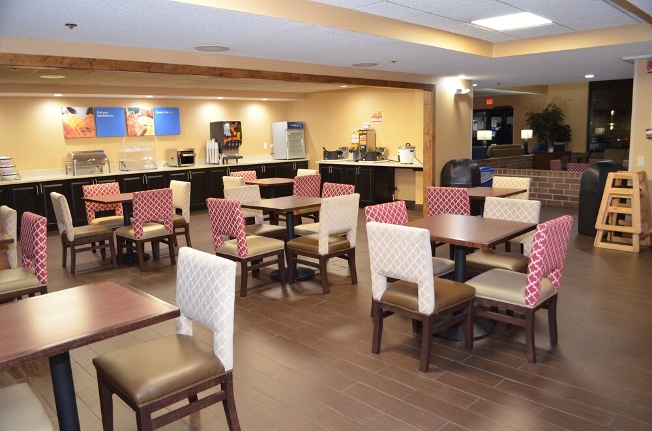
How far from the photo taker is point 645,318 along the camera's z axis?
4.14 meters

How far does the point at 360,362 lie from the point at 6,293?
2.79m

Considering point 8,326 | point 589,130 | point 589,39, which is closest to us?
point 8,326

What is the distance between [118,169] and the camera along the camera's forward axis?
32.7ft

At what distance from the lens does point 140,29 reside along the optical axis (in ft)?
14.1

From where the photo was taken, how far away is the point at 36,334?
6.81 ft

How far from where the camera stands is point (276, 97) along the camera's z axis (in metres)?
11.9

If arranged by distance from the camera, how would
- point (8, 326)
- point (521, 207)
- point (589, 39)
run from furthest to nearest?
1. point (589, 39)
2. point (521, 207)
3. point (8, 326)

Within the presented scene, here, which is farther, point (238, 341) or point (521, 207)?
point (521, 207)

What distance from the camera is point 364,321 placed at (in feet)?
13.9

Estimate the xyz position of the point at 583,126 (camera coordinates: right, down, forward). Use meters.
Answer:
(7.20, -2.48, 13.92)

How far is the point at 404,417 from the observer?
2.81 meters

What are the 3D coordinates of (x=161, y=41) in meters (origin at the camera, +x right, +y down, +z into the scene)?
(-1.62, -1.71, 4.92)

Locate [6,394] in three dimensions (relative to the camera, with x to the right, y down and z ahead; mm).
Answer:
(-1395, 785, 2180)

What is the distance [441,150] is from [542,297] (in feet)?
19.5

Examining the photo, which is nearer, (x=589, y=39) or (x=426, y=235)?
(x=426, y=235)

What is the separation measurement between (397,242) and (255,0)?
2.21 metres

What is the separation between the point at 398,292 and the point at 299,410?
1043 mm

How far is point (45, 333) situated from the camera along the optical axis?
209 centimetres

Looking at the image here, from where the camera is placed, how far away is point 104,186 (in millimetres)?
7023

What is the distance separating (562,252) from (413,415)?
1661mm

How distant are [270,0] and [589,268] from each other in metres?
4.44

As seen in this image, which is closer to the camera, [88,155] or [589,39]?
[589,39]
